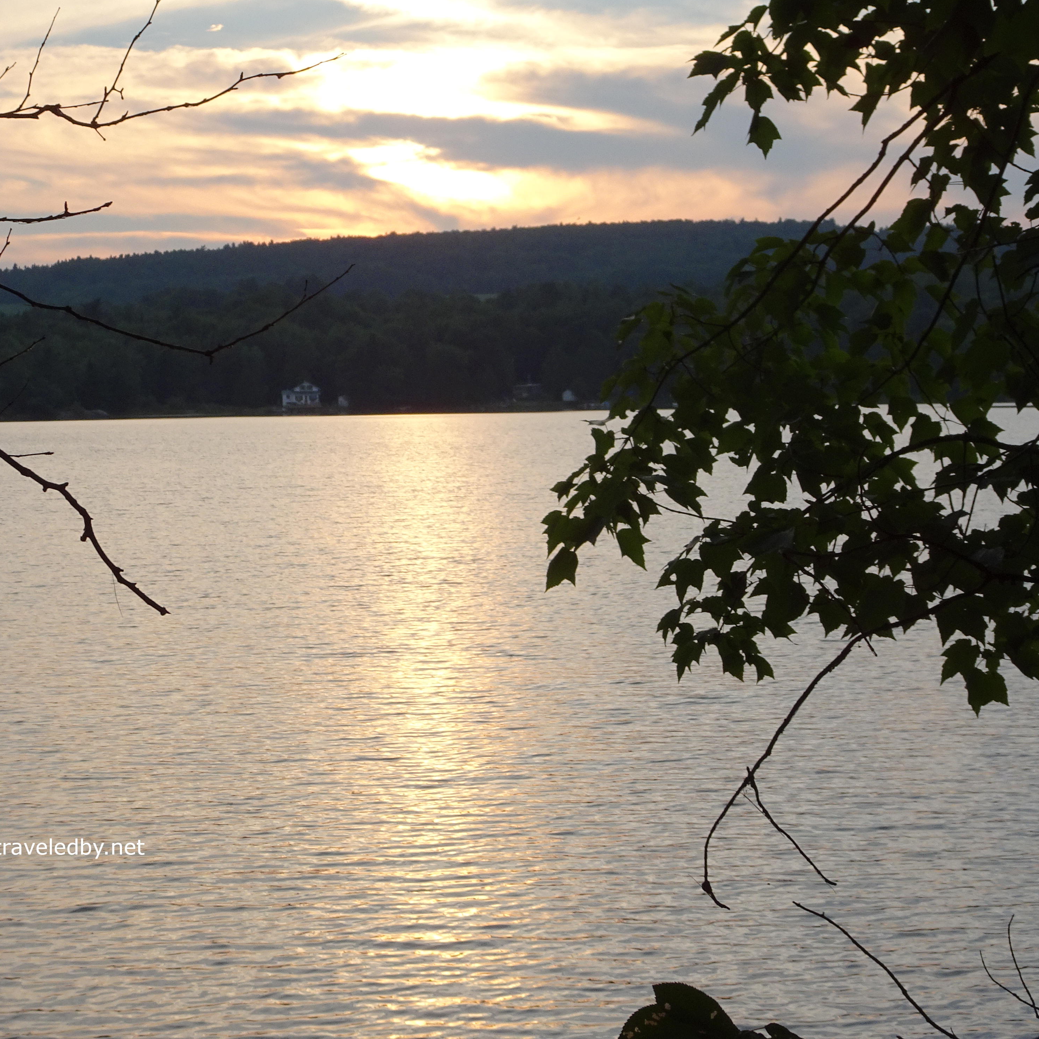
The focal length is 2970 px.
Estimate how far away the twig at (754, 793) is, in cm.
370.0
